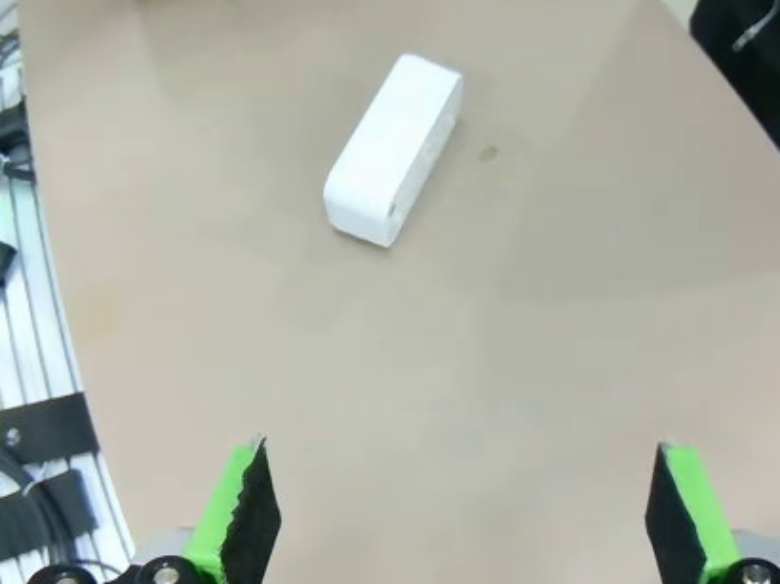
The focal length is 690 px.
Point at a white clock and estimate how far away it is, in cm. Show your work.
Position in the image: (392, 149)
Endpoints: (347, 233), (437, 65)
Size in pixels = √((437 - 347)² + (233 - 65)²) = 191 px
True size ≈ 13.7 cm
Distance = focal length × true size / size in pixels = 690 × 13.7 / 191 = 49.5 cm
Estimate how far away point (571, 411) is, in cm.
46.1
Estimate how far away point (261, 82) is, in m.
0.571
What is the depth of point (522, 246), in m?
0.511
